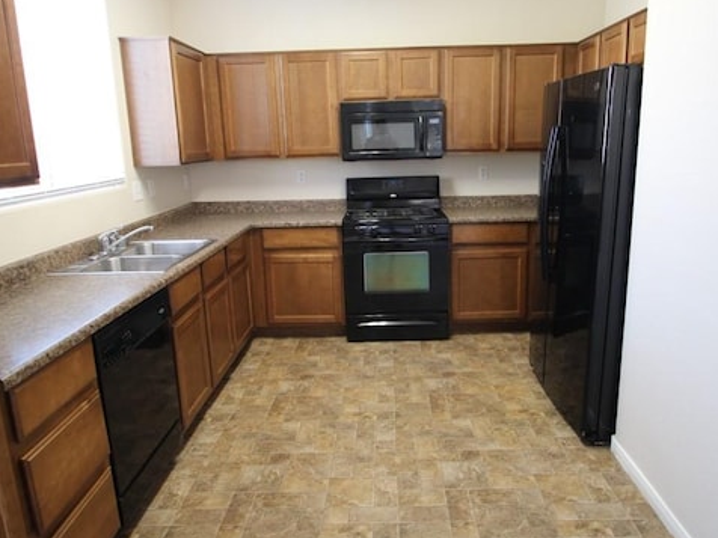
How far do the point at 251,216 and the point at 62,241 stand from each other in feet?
5.83

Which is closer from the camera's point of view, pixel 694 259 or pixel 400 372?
pixel 694 259

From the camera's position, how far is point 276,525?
6.79 feet

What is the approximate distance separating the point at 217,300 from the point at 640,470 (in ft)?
7.45

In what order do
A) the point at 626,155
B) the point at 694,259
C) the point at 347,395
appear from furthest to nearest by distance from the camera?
the point at 347,395, the point at 626,155, the point at 694,259

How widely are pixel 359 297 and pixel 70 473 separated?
242cm

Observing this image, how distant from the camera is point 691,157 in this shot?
1.77 metres

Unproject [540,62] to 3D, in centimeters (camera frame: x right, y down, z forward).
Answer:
(128, -145, 373)

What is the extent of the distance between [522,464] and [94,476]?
1.73 metres

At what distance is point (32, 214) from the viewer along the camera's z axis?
7.78ft

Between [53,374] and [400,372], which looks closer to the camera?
[53,374]

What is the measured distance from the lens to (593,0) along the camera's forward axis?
12.9 ft

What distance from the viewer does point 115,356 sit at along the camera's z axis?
1.91 m

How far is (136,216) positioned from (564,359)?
2.65 metres

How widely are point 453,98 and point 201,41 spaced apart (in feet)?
6.47

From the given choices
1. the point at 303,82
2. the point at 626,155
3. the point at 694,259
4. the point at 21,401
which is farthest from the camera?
the point at 303,82

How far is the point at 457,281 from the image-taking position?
386 cm

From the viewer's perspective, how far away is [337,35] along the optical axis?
4.02m

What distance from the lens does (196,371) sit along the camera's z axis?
2.75 m

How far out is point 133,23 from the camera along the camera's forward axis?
3.37 meters

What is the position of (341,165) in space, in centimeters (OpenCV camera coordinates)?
(-14, -84, 429)

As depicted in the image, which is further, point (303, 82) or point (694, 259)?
point (303, 82)

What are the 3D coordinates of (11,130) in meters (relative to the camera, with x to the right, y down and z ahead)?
(-1.09, -0.44, 1.67)
